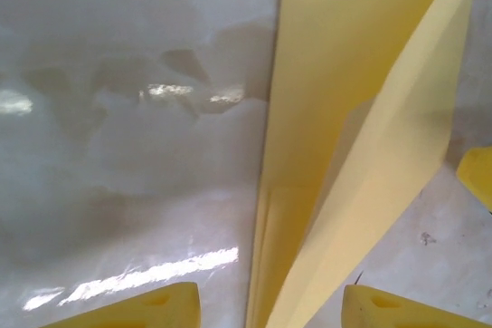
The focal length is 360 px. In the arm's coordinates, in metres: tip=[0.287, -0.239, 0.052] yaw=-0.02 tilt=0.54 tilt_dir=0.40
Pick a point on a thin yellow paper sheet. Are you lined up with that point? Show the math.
Thin yellow paper sheet: at (374, 20)
Where the gripper would land: (219, 243)
Error right in the picture ≈ 0.063 m
Error up in the picture ≈ 0.079 m
Picture right, in the arm's axes = (cos(yaw), sin(yaw)) = (cos(-0.02), sin(-0.02)) = (1.000, -0.020)
Picture up, in the arm's axes = (-sin(yaw), cos(yaw)) = (0.020, 1.000)
Move = error right × picture right + error up × picture up = 0.063 × (1.000, -0.020) + 0.079 × (0.020, 1.000) = (0.065, 0.078) m
Target = tip + move = (0.287, -0.239) + (0.065, 0.078) = (0.352, -0.161) m
Distance to move = √(0.065² + 0.078²) = 0.102 m
Lined up (within 0.02 m)? 0.102 ≥ 0.02, so no
